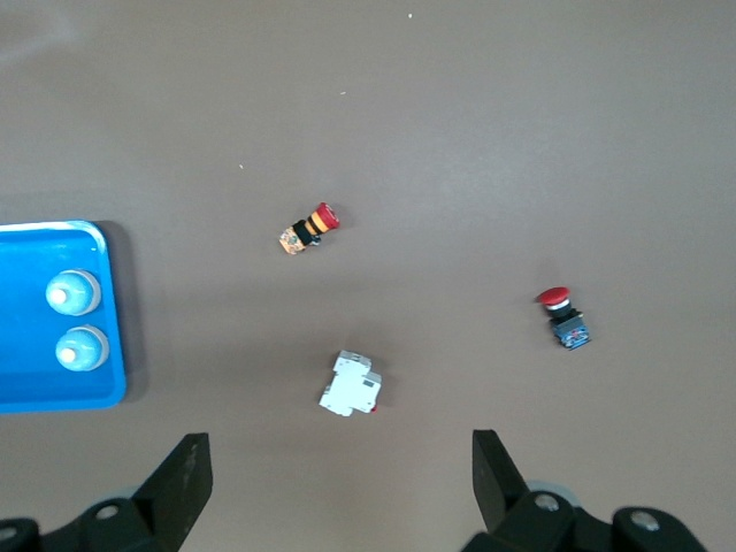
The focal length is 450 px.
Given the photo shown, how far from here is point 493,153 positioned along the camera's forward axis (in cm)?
57.5

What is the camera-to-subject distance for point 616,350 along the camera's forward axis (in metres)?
0.600

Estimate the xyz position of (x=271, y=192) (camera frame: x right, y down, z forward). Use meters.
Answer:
(-0.133, -0.115, 0.598)

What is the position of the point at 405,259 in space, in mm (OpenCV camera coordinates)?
(46, -25, 600)

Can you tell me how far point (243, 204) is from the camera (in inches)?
23.70

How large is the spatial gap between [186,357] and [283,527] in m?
0.293

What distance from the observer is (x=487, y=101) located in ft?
1.861

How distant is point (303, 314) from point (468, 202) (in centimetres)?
27.0

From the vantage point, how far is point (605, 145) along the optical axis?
0.566 m

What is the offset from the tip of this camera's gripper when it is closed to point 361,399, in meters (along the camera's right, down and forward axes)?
(-0.001, 0.102, 0.428)

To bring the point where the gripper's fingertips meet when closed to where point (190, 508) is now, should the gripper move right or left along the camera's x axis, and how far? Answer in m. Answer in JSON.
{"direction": "left", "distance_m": 0.043}

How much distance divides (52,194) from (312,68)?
40.3cm

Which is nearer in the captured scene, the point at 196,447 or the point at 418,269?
the point at 196,447

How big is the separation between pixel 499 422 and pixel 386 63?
507mm

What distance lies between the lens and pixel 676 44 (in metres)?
0.546

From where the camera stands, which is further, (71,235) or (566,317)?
(71,235)

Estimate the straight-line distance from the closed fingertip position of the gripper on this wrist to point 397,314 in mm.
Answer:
449

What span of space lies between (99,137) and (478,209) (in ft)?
1.713

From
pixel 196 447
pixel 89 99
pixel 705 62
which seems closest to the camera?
pixel 196 447

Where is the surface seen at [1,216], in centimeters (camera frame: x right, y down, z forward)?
(-52.3, -8.7, 62.4)

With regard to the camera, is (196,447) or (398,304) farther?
(398,304)

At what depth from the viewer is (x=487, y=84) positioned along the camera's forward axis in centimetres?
56.5

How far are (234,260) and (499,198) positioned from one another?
0.367 m

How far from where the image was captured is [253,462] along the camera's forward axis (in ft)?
2.136

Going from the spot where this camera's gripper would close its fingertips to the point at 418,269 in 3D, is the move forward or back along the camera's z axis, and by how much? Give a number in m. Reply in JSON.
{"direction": "forward", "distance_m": 0.437}

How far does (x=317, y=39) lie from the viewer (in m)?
0.568

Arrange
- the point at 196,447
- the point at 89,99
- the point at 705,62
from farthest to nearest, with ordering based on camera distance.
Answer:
the point at 89,99
the point at 705,62
the point at 196,447
